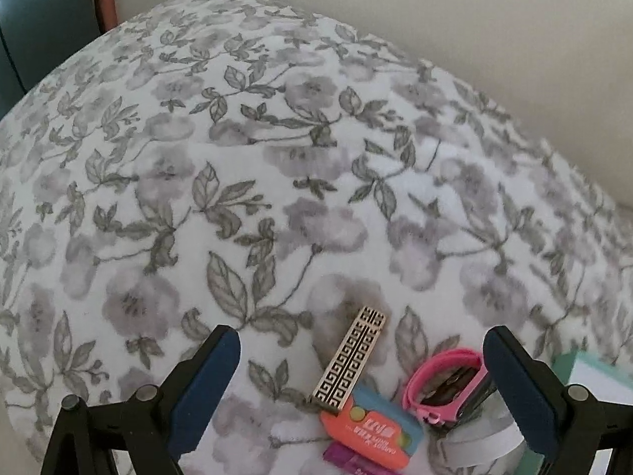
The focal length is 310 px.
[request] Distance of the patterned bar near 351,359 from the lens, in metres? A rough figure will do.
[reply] 0.18 m.
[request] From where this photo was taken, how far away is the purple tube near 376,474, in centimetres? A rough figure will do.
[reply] 16 cm.
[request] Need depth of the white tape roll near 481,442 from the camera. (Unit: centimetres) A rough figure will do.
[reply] 16 cm.
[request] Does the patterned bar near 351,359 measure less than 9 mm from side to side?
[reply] No.
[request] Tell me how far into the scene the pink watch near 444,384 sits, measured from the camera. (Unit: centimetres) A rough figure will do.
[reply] 21 cm.
